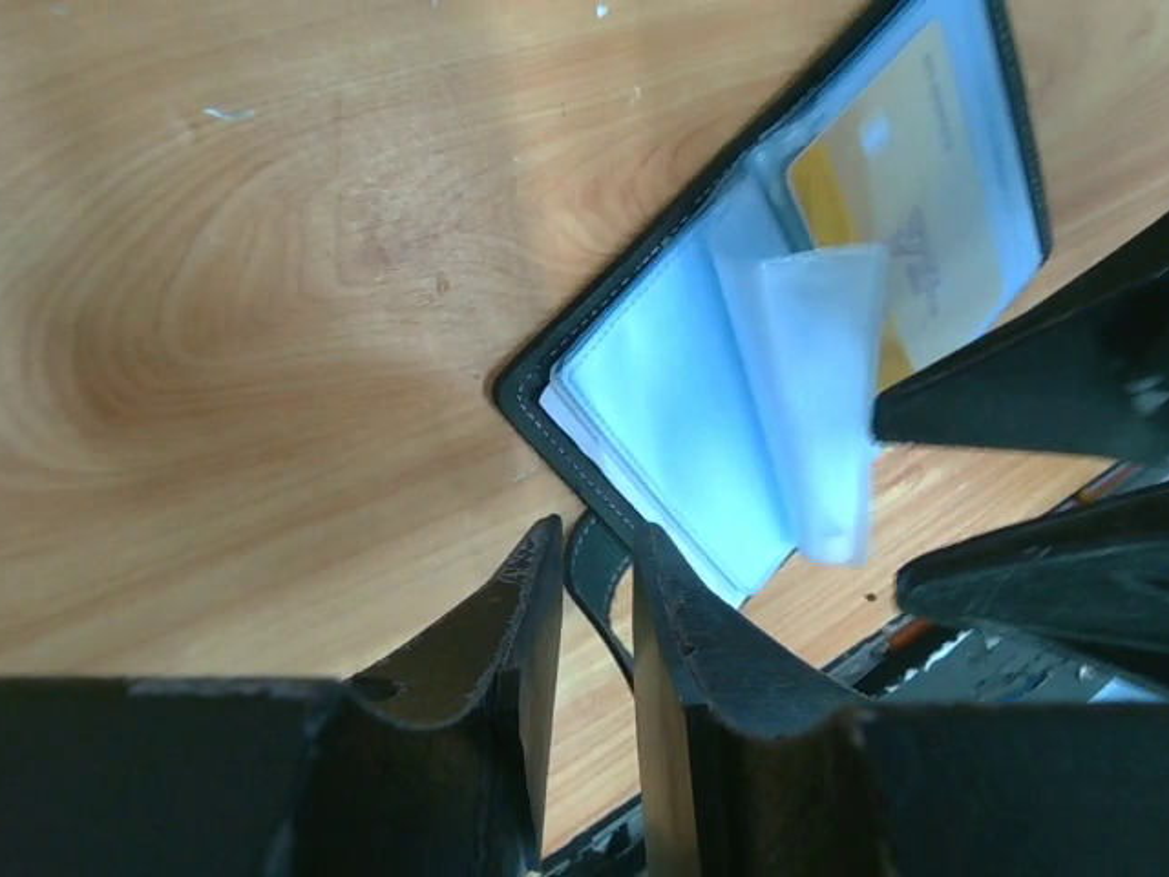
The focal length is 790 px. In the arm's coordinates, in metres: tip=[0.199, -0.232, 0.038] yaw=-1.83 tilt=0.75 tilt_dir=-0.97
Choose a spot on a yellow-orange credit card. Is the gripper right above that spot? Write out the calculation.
Yellow-orange credit card: pixel (883, 178)
Spot straight below the gripper: (528, 487)
Gap right in the image: about 0.086 m
Gap up in the image: about 0.065 m
Image right, in the arm's axes = (cos(yaw), sin(yaw)) = (cos(-1.83), sin(-1.83)) = (-0.256, -0.967)
Image up, in the arm's axes = (-sin(yaw), cos(yaw)) = (0.967, -0.256)
Move = gap right * image right + gap up * image up = 0.086 * (-0.256, -0.967) + 0.065 * (0.967, -0.256) = (0.041, -0.100) m
Goal = tip + move = (0.199, -0.232) + (0.041, -0.100) = (0.240, -0.332) m
Distance to move = sqrt(0.041^2 + (-0.100)^2) = 0.108 m
Lined up (within 0.02 m)? 0.108 >= 0.02, so no
